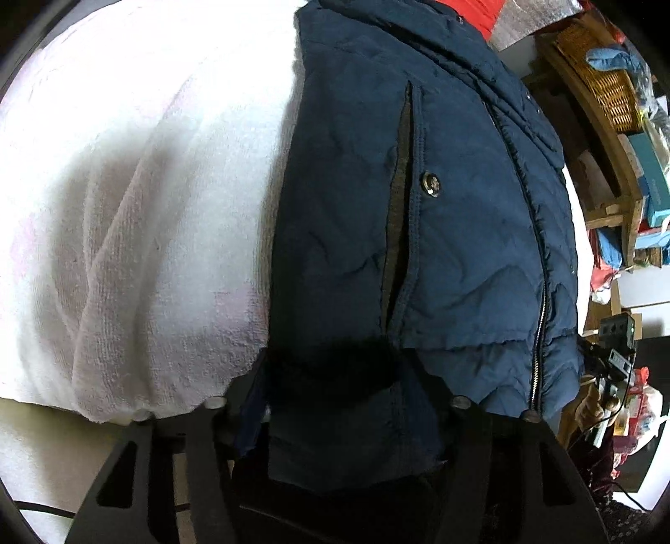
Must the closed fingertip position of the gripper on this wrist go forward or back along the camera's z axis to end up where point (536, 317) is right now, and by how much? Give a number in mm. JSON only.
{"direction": "forward", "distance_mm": 29}

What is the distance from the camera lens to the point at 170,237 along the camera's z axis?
0.284 feet

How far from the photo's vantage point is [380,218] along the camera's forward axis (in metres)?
0.109

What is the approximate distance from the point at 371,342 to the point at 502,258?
0.109 m

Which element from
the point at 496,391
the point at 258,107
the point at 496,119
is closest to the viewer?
the point at 258,107

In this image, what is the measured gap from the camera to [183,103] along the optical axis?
0.088 m

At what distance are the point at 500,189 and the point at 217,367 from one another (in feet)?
0.689

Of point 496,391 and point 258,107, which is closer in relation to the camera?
point 258,107

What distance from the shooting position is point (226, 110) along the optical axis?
97 mm

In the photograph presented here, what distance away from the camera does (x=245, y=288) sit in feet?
0.321

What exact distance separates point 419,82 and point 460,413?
0.197 m

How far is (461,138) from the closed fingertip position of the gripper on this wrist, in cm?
16.6

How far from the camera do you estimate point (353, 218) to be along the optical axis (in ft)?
0.348

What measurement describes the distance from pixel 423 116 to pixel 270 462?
20.3 centimetres

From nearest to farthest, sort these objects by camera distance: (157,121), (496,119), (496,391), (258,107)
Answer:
1. (157,121)
2. (258,107)
3. (496,391)
4. (496,119)

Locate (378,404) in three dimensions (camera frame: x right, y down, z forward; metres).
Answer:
(0.020, 0.052, 0.104)

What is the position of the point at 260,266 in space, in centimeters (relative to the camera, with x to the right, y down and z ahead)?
(-3.0, -0.8, 10.1)

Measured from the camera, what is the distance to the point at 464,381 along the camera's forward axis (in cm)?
12.3

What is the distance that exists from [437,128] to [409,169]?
0.052 metres

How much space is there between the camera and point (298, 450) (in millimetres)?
96

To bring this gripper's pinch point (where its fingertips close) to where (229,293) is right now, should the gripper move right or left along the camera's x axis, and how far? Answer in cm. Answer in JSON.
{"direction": "left", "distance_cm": 4.1}

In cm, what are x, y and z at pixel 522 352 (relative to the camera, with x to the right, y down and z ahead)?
(13.9, 4.8, 14.9)

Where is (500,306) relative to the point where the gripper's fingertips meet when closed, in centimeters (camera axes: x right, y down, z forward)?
(10.4, -2.2, 0.5)

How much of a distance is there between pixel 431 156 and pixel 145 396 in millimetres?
188

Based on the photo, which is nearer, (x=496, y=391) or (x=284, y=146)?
(x=284, y=146)

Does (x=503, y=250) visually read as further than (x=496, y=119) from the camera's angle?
No

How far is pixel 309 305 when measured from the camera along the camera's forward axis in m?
0.101
